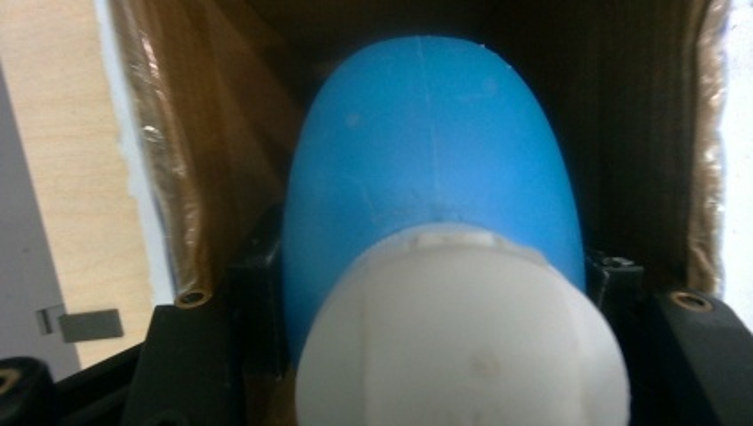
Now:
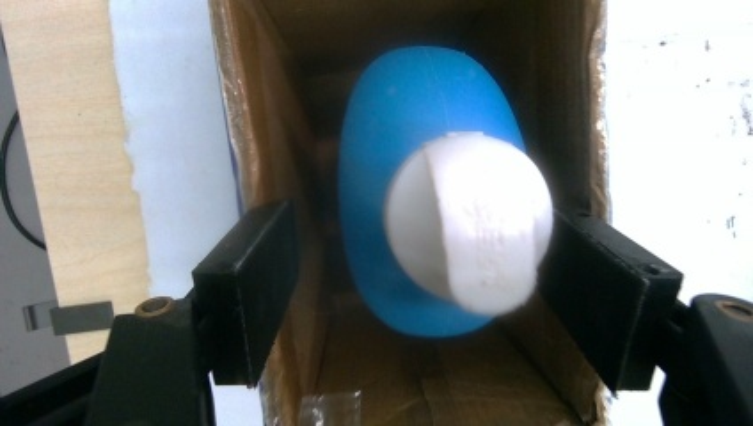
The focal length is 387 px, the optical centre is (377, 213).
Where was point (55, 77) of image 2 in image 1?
[47, 72]
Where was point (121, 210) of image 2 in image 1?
[122, 215]
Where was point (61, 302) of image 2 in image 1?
[69, 309]
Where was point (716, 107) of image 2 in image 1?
out of view
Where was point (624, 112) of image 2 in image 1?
hidden
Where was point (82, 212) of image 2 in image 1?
[83, 216]
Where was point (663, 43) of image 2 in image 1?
out of view
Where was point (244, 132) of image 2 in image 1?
[171, 170]
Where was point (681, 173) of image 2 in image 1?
out of view
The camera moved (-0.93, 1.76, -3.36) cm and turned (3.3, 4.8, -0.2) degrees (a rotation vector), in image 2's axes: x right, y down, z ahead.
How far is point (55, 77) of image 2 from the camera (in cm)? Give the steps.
Same point in image 1: (47, 72)
Lens distortion: small
With the camera's turn undone = (47, 72) rotated by (-3.3, -4.8, 0.2) degrees = (-5, 85)
Shift in x = -5 − 55 = -60 px
Pixels from centre = -5 − 377 = -382 px
Depth = (focal length × move right − pixels from centre × move ahead) / shift = (387 × (-0.93) − (-382) × (-3.36)) / (-60) = (-359.91 − 1283.52) / (-60) = -1643.43 / (-60) = 27.4 cm
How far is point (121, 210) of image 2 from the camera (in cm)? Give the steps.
Same point in image 1: (122, 215)
Lens distortion: small
With the camera's turn undone = (122, 215) rotated by (-3.3, -4.8, 0.2) degrees = (72, 237)
Shift in x = 72 − 121 = -49 px
Pixels from centre = 72 − 377 = -305 px
Depth = (focal length × move right − pixels from centre × move ahead) / shift = (387 × (-0.93) − (-305) × (-3.36)) / (-49) = (-359.91 − 1024.8) / (-49) = -1384.71 / (-49) = 28.3 cm
